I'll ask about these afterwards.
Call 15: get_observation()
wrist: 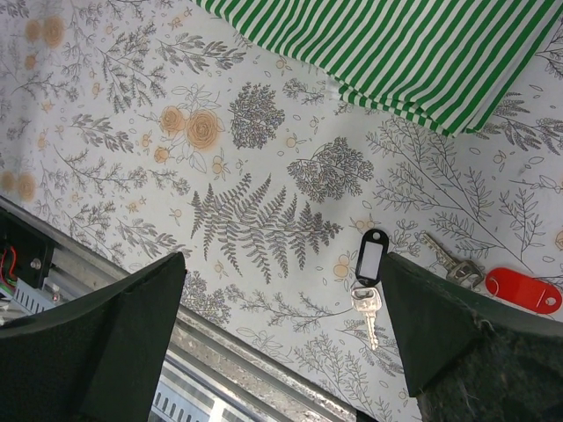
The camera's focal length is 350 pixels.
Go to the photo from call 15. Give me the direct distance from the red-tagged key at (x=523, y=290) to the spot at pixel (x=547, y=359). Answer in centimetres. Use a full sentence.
The estimated distance from the spot at pixel (x=547, y=359) to the red-tagged key at (x=523, y=290) is 23.2 centimeters.

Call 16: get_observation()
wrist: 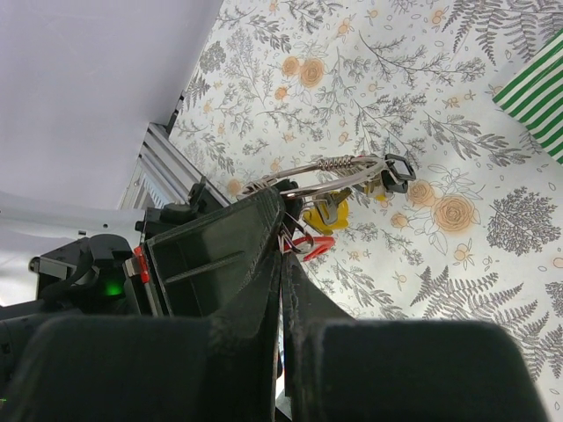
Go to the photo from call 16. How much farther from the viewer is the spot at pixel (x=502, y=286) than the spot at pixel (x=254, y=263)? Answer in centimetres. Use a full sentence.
The range offset of the spot at pixel (x=502, y=286) beyond the spot at pixel (x=254, y=263) is 16.6 centimeters.

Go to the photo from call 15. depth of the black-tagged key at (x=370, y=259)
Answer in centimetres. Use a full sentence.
Seen from the camera, the black-tagged key at (x=370, y=259) lies at a depth of 28.7 centimeters.

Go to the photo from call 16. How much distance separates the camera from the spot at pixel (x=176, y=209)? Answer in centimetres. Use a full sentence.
The spot at pixel (x=176, y=209) has a depth from the camera of 45.6 centimeters.

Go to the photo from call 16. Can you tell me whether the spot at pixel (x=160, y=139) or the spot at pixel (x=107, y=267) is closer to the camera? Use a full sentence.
Looking at the spot at pixel (x=160, y=139) and the spot at pixel (x=107, y=267), what sits nearer the lens is the spot at pixel (x=107, y=267).

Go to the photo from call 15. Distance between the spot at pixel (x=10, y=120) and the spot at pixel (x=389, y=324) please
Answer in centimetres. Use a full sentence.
The distance of the spot at pixel (x=10, y=120) from the spot at pixel (x=389, y=324) is about 54.3 centimeters.

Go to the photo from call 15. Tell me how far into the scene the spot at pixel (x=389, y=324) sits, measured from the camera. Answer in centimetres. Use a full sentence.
The camera is separated from the spot at pixel (x=389, y=324) by 28.5 centimeters.

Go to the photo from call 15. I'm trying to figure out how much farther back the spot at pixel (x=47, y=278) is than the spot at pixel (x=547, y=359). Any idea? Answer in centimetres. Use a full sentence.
From the viewpoint, the spot at pixel (x=47, y=278) is farther than the spot at pixel (x=547, y=359) by approximately 39.3 centimeters.

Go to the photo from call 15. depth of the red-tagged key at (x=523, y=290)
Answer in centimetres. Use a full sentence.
Looking through the camera, the red-tagged key at (x=523, y=290) is about 24.5 centimeters away.

